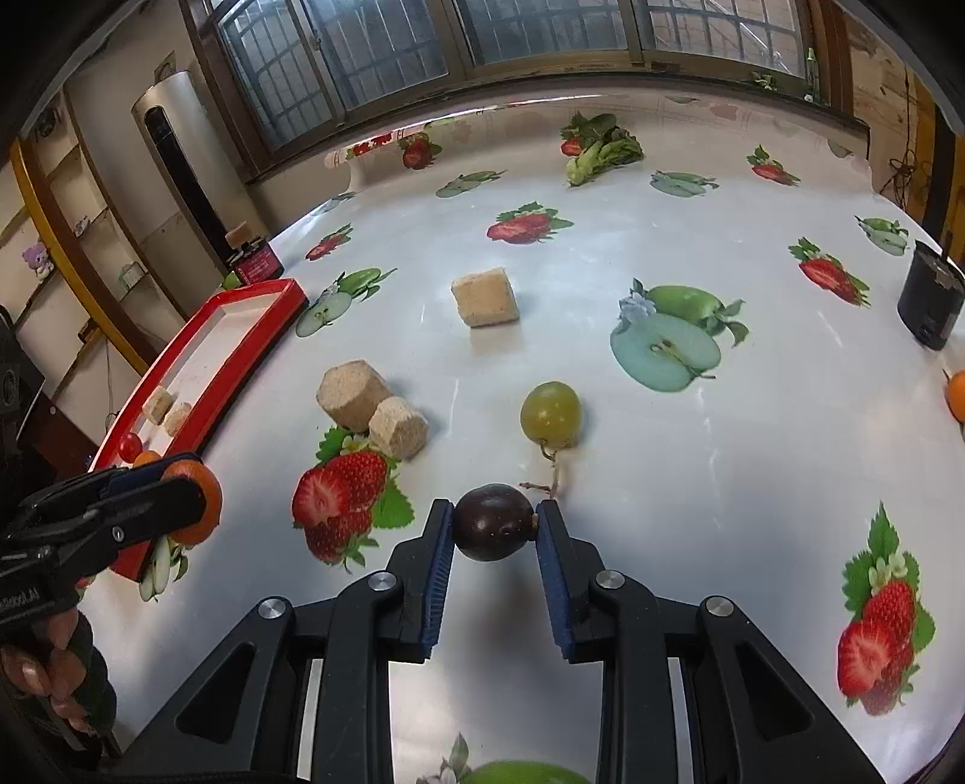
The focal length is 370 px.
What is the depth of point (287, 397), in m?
0.231
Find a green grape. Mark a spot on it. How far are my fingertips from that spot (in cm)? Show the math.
Where the fingertips would meet: pixel (495, 517), depth ≈ 12.9 cm
Green grape: pixel (550, 415), depth ≈ 14.8 cm
Ahead = object depth - fingertip depth = 14.8 - 12.9 = 1.9 cm
Right of the fingertips ≈ 2.2 cm
Down from the fingertips ≈ -3.7 cm
Total distance = √(ahead² + right² + down²) = √(1.9² + 2.2² + (-3.7)²) = 4.7 cm
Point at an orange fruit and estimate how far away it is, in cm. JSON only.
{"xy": [192, 534], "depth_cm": 10.3}
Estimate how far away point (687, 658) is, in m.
0.062
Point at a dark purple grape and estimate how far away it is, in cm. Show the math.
Pixel: (494, 523)
Opposite edges: (486, 485), (499, 559)
Span in the image = √((499 - 486)² + (559 - 485)²) = 75 px
Actual span ≈ 2.4 cm
Depth = focal length × actual span / span in the image = 370 × 2.4 / 75 = 11.8 cm
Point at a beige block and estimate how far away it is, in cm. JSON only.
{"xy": [353, 390], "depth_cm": 17.4}
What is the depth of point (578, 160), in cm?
32.8
